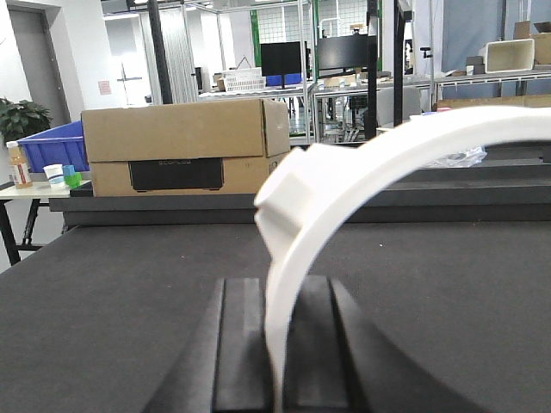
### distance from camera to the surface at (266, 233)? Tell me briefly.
104 millimeters, roughly.

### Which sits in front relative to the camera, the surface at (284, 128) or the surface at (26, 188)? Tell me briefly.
The surface at (284, 128), by the look of it.

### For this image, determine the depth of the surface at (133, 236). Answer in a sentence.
Its depth is about 1002 millimeters.

